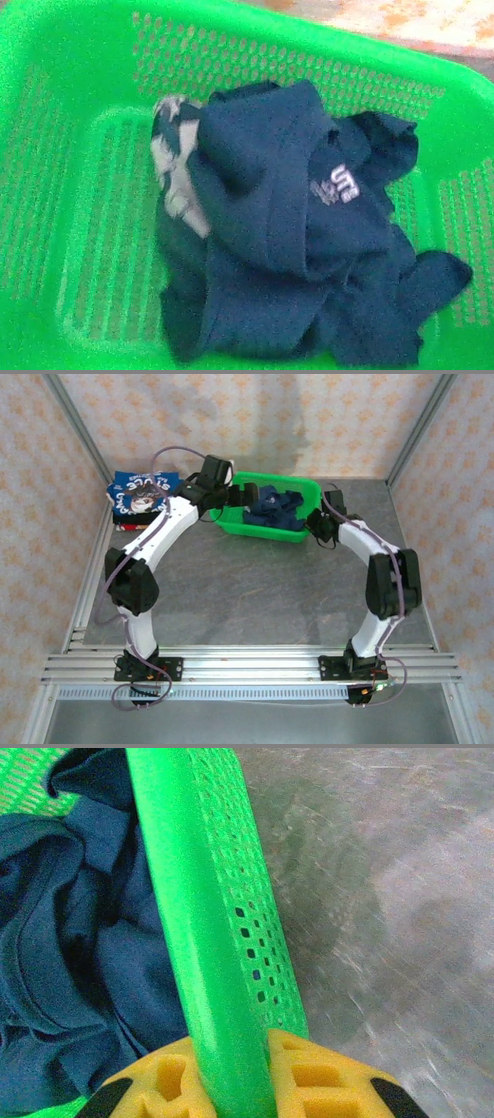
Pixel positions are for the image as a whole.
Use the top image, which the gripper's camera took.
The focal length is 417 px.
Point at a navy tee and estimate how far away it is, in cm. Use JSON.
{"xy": [283, 232], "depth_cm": 23.4}
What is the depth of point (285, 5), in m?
0.408
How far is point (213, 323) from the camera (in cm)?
23.0
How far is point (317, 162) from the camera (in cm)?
27.3
